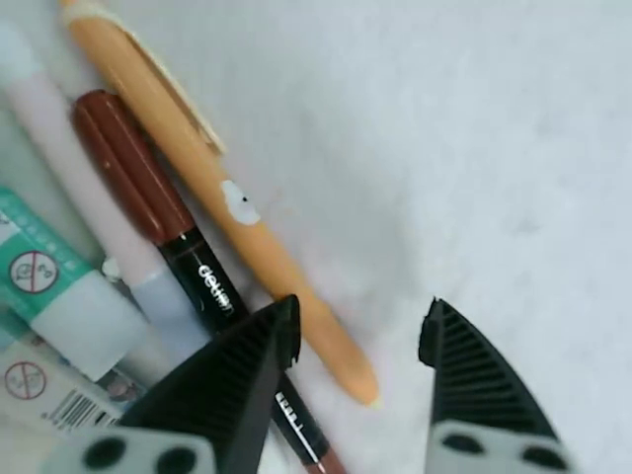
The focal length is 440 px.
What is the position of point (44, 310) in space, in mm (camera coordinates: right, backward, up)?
(-71, -113, -18)

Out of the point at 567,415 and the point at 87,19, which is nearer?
the point at 87,19

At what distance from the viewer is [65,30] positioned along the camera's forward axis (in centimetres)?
12.6

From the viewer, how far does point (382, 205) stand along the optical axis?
14.8cm

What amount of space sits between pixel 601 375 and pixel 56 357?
0.611 feet

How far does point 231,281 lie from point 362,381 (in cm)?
5.6

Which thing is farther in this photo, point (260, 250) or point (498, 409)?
point (260, 250)

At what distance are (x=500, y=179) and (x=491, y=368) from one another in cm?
6.9

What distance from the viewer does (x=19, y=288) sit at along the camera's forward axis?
0.362 feet

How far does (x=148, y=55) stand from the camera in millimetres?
128

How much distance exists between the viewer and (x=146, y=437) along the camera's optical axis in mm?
74

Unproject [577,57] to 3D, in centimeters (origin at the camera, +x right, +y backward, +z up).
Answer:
(8.2, -14.6, 5.9)

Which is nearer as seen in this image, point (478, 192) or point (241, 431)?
point (241, 431)

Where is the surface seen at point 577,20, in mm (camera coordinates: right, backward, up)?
(81, -144, 70)

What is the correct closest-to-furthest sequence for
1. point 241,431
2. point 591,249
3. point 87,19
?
point 241,431, point 87,19, point 591,249

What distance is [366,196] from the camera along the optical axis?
14.6 centimetres

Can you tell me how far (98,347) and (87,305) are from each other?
12 millimetres

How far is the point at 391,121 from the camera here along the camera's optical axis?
5.62 inches

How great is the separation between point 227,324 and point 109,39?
0.287 ft

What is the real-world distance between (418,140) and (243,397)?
0.096 meters

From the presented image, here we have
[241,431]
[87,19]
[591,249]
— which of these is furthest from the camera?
[591,249]

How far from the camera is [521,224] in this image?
6.07 inches

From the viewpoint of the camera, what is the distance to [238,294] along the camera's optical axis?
5.57 inches
